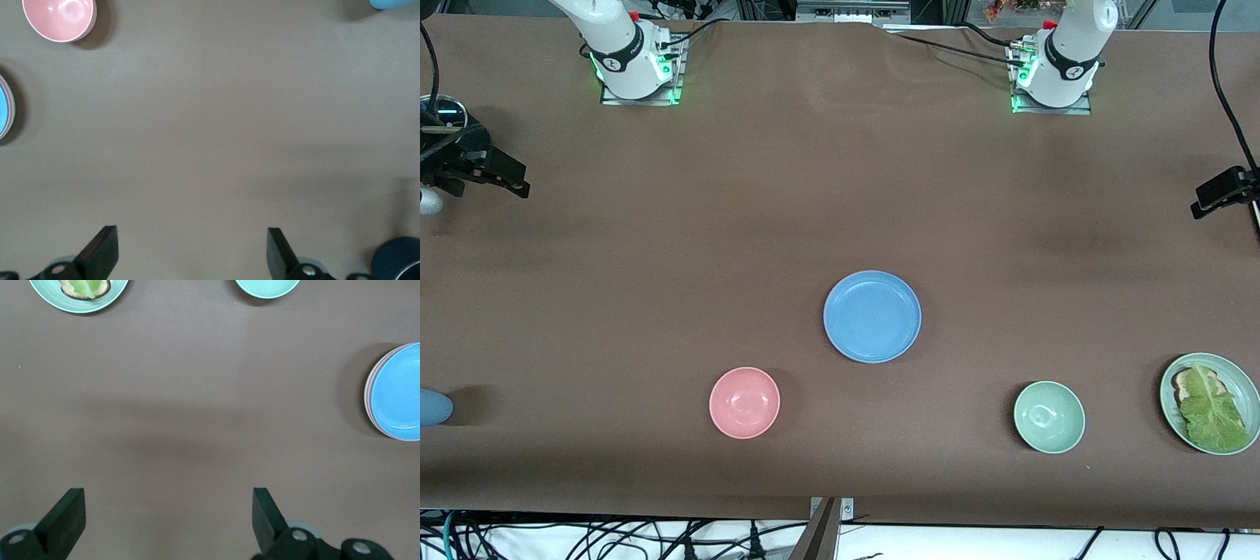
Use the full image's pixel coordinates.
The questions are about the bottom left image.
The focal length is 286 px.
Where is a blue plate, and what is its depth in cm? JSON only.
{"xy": [398, 391], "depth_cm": 56.3}
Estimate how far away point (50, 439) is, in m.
0.581
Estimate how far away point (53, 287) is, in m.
0.533
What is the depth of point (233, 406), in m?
0.574
